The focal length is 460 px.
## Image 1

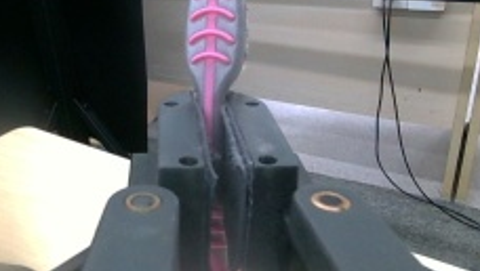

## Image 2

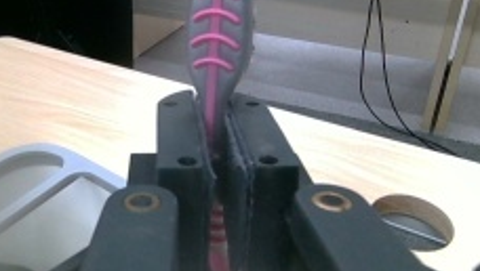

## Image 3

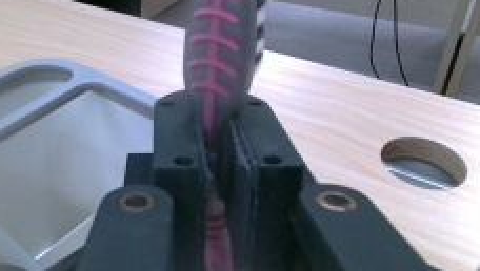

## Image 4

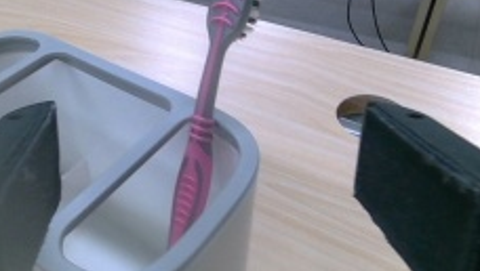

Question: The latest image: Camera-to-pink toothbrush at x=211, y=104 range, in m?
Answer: 0.16m

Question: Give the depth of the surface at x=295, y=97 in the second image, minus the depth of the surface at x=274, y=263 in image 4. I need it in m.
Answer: 1.47m

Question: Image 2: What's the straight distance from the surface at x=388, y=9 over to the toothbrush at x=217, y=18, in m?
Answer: 1.39m

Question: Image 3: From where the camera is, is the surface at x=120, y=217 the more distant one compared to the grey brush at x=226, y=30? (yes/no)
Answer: No

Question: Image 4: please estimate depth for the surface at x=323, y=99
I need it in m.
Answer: 0.35m

